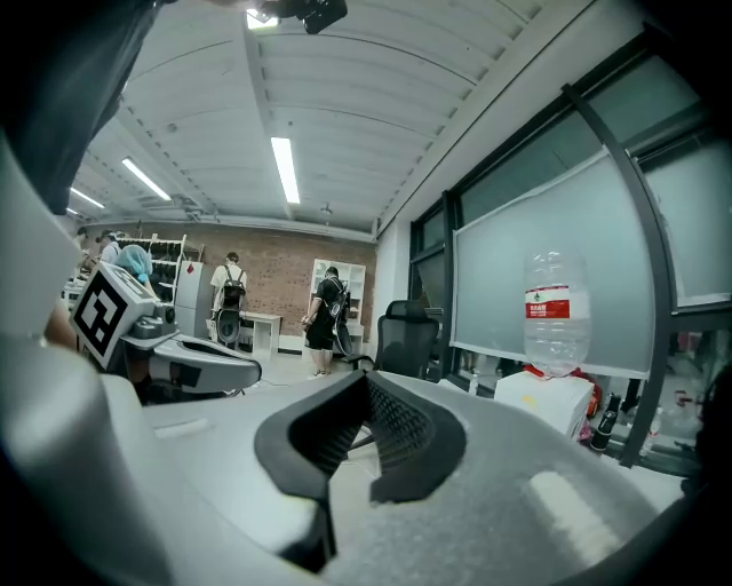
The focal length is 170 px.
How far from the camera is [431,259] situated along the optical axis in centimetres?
216.3

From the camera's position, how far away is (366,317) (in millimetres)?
3341

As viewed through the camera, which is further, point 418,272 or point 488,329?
point 418,272

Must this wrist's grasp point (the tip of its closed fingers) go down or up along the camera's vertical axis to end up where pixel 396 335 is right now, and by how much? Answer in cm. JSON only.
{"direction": "down", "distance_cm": 32.9}

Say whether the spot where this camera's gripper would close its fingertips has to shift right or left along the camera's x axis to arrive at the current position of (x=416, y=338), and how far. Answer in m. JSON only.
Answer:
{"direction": "right", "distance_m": 0.407}

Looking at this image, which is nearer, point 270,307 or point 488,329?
point 488,329

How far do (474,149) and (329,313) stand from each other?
7.570ft

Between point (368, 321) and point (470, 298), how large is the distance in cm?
214.8

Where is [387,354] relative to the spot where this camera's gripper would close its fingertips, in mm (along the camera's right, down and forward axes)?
(179, 473, 1233)

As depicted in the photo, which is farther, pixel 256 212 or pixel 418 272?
pixel 256 212

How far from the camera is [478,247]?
1418 millimetres

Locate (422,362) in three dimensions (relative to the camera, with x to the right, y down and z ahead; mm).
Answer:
(426, 550, 1210)

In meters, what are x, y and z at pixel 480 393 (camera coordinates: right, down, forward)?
(0.931, 0.843, 1.128)

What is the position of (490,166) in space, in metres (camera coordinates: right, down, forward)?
(1.187, -1.169, 1.241)

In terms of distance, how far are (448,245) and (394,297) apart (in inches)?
41.58

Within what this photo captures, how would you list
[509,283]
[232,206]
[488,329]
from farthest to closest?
[232,206] → [488,329] → [509,283]

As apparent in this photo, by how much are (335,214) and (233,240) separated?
2115 millimetres

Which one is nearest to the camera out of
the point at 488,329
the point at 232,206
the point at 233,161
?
the point at 488,329

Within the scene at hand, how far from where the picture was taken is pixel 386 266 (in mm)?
2905

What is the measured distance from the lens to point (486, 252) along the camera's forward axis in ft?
4.342

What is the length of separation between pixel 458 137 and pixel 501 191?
618mm

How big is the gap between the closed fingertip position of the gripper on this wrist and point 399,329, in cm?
133.7

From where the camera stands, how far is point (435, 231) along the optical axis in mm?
2237

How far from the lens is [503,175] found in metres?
1.151

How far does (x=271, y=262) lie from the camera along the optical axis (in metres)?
3.067

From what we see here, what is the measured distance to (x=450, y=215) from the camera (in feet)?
5.785

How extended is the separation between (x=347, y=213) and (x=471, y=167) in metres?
2.158
